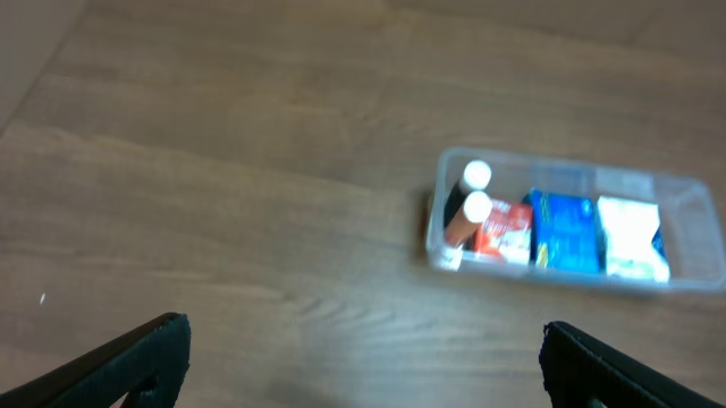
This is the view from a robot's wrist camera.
Question: How far would my fingertips travel in a straight line to get to the white cap near [478, 205], in millimetres?
Answer: Approx. 291 mm

Question: For alignment with the container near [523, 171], what lateral step should the arm take, in millimetres?
Answer: Right by 197 mm

Question: if the hand moves 660 mm straight ahead, does it still fall short of the container
(yes/no)
Answer: No

